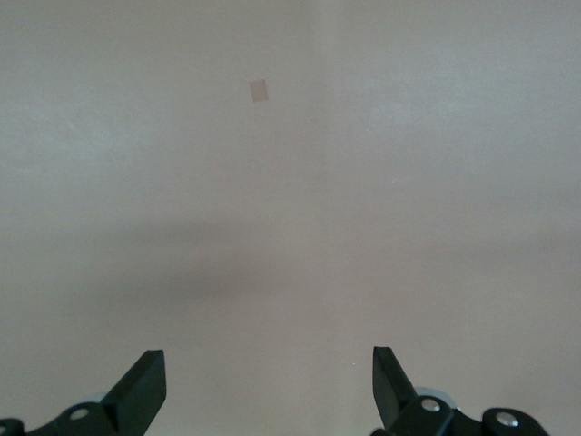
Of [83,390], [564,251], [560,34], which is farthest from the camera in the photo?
[83,390]

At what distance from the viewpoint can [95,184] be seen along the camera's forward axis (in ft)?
1.811

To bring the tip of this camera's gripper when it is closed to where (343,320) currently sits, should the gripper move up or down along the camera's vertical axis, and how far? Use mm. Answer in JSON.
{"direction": "down", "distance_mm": 102}

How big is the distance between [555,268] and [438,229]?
0.204 metres

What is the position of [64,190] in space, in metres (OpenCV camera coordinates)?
(-0.364, -0.050, 0.555)

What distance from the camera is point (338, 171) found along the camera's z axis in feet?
1.774

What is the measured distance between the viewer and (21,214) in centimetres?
56.3

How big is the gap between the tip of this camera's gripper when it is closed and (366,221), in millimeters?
415

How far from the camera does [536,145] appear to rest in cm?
52.5

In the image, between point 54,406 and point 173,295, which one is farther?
point 54,406

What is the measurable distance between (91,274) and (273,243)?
31.0cm

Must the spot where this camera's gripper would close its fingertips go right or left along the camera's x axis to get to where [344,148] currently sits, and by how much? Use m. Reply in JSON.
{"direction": "right", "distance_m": 0.088}

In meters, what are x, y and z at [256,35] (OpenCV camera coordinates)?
(-0.053, -0.268, 0.504)

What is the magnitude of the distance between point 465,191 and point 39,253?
2.275 ft

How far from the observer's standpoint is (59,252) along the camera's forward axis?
1.888 ft

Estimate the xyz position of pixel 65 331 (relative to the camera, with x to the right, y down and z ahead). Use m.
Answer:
(-0.394, 0.189, 0.603)

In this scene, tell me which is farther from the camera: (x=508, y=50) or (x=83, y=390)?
(x=83, y=390)

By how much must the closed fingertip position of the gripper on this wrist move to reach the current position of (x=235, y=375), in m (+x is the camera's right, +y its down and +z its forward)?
(-0.091, 0.207, 0.450)

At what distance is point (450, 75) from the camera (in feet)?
1.670

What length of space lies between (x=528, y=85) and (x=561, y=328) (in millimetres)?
397

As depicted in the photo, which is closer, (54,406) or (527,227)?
(527,227)

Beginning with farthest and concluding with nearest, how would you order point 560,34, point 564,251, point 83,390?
point 83,390
point 564,251
point 560,34

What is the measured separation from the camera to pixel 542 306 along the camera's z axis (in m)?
0.575

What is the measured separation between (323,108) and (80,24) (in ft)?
1.225

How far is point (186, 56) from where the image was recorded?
51.2 cm

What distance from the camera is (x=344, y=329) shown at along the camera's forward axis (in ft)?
1.944

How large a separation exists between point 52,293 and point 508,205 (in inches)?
29.90
